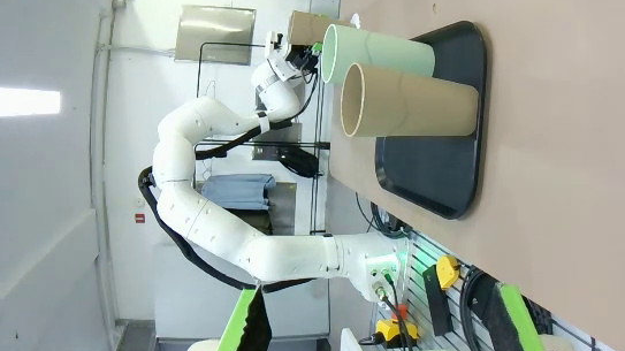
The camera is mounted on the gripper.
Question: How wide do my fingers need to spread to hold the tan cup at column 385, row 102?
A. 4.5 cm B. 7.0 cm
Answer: B

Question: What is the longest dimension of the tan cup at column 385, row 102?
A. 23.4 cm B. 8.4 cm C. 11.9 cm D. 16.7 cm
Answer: D

